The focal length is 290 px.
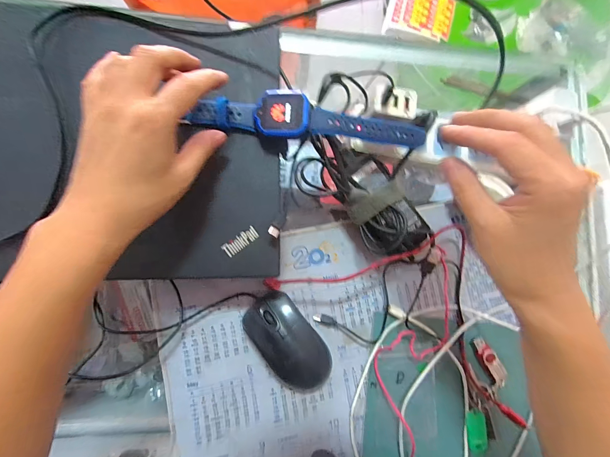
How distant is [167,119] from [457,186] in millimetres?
193

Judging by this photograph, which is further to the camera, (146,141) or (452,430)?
(452,430)

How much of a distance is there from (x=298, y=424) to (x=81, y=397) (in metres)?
0.40

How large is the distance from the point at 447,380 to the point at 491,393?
54 millimetres

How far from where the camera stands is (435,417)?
32.5cm

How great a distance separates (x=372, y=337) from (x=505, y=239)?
0.19m

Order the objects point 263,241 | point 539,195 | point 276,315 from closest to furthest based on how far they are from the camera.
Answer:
point 539,195
point 263,241
point 276,315

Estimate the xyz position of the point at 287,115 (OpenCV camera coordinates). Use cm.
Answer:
(-1.5, -9.4, 23.8)

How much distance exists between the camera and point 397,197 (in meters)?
0.29

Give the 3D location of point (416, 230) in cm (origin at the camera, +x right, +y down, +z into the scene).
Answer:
(11.4, 0.2, 29.4)

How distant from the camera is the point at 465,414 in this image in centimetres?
32.5

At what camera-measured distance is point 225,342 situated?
0.30 m

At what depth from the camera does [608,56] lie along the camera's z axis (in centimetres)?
68.8

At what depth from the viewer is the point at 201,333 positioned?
301mm

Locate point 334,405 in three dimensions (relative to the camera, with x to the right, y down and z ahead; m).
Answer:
(0.033, 0.193, 0.314)

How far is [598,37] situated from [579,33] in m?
0.04

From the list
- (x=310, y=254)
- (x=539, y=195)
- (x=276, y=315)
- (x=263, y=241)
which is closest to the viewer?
(x=539, y=195)

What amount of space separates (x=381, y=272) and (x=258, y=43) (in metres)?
0.26

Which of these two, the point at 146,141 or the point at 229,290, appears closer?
the point at 146,141

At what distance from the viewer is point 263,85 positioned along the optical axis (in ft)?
0.86

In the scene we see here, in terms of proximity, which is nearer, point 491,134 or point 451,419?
point 491,134

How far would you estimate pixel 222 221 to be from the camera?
9.99 inches

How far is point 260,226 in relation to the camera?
25.5 cm
